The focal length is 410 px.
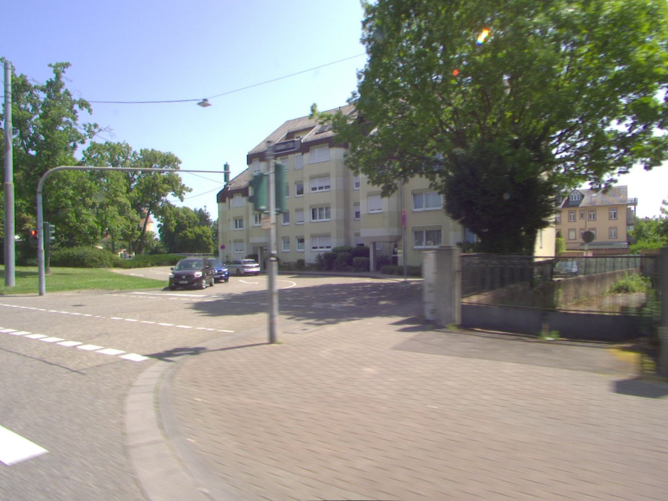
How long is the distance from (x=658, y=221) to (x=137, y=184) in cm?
7059

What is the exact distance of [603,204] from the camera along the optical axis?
7489cm

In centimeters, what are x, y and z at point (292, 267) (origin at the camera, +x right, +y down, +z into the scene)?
(-404, 161, 4046)

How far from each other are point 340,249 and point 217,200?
84.7ft

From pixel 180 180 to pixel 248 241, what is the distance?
30.4 meters

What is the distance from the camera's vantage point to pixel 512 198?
13.1 m

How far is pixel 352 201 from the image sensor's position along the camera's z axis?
3844 cm

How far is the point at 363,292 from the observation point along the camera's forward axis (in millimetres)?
17527

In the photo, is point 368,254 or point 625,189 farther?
point 625,189

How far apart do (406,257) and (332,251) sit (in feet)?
25.4

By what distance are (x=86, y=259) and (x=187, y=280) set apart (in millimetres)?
39455

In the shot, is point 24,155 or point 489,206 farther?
point 24,155

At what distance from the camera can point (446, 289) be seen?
7.94 meters

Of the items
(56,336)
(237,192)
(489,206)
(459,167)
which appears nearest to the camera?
(56,336)

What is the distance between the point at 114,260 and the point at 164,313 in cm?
5164

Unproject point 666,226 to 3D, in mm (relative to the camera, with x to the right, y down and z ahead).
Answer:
(34077, -2407, 40574)

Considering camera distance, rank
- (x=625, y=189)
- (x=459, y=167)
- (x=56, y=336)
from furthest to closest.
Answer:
(x=625, y=189) > (x=459, y=167) > (x=56, y=336)

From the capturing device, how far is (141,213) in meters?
72.7

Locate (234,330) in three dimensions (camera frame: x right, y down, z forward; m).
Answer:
(-2.12, 1.64, 8.84)

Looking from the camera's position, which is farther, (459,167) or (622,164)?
(622,164)

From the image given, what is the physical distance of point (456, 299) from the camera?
7.87m

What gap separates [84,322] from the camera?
34.0 feet

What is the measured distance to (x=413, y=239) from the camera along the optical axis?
31058mm
